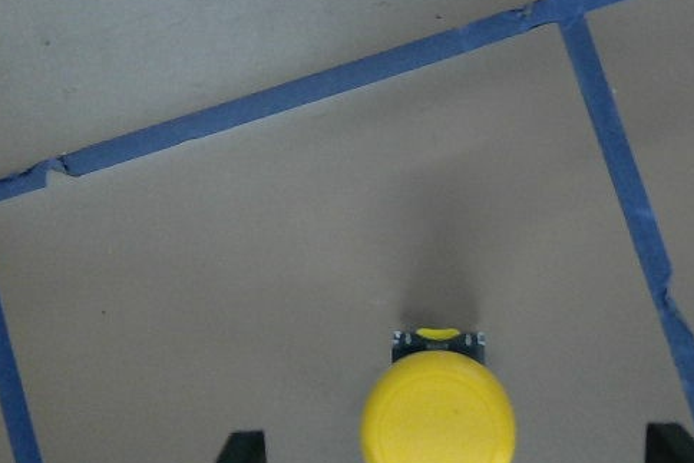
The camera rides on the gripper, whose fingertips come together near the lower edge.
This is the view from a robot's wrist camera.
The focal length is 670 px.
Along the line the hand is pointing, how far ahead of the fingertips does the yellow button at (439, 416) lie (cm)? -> 1.6 centimeters
